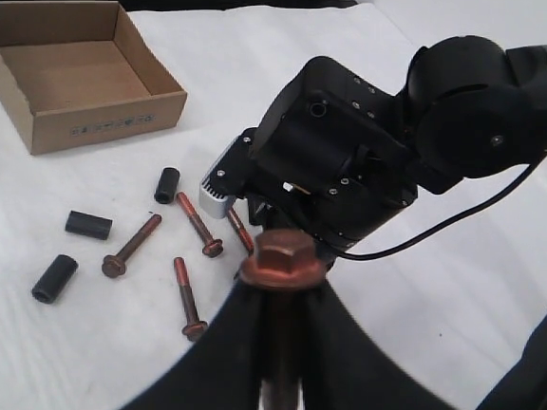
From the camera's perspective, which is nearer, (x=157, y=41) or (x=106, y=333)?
(x=106, y=333)

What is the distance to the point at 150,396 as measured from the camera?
0.226ft

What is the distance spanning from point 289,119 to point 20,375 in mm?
246

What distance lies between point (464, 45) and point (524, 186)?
58.0 centimetres

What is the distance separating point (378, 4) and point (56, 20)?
1.971ft

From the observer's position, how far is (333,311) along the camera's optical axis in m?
0.096

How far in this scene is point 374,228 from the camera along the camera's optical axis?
298 mm

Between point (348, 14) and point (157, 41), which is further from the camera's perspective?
point (348, 14)

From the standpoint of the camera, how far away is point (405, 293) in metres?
0.498

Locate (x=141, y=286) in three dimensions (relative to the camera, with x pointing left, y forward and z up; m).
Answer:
(0.108, 0.389, -0.066)

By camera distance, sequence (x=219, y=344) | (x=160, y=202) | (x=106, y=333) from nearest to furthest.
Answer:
(x=219, y=344), (x=106, y=333), (x=160, y=202)

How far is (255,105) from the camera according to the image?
59.6cm

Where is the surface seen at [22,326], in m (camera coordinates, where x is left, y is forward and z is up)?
(0.176, 0.337, -0.085)

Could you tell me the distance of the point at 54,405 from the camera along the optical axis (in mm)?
316

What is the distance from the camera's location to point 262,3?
2.424 feet

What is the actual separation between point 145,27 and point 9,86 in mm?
244

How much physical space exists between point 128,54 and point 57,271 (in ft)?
0.912

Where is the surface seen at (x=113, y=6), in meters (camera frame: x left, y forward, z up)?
(0.172, 0.502, 0.214)

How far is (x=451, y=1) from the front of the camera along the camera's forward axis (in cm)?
76.7

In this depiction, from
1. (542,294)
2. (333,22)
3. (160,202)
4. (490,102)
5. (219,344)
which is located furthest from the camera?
(333,22)

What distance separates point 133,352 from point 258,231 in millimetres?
165

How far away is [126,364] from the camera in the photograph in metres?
0.349
